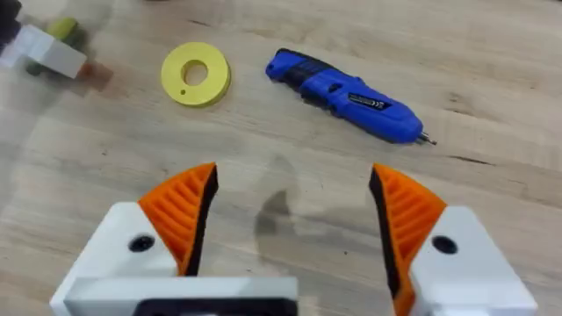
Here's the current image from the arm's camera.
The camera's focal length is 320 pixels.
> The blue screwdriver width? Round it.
Probably around 5 cm.
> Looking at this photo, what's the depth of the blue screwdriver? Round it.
Roughly 39 cm from the viewpoint.
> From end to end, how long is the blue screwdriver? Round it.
Best guess, 23 cm.
